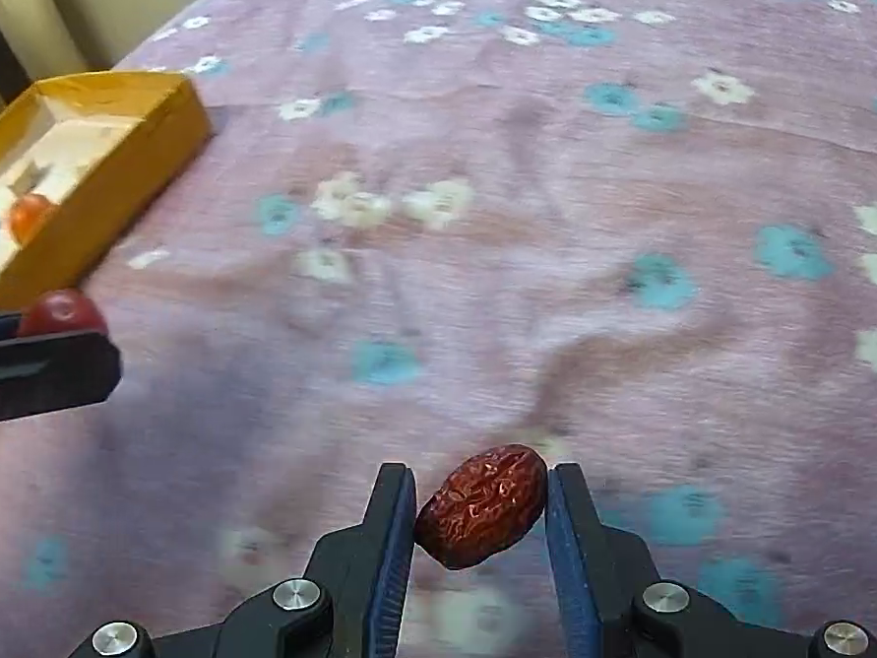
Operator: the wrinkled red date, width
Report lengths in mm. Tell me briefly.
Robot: Somewhere near 20 millimetres.
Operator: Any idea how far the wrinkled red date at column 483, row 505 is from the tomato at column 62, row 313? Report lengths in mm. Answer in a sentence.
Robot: I'd say 118 millimetres.
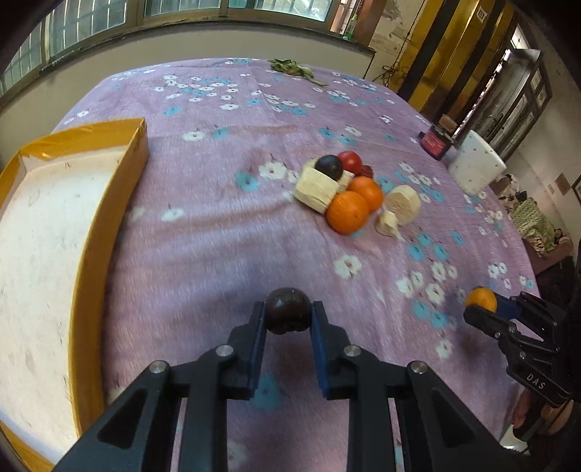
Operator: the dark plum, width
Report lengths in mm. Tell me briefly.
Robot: Somewhere near 24 millimetres.
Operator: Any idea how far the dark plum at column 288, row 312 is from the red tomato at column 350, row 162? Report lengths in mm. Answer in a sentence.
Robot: I'd say 165 millimetres.
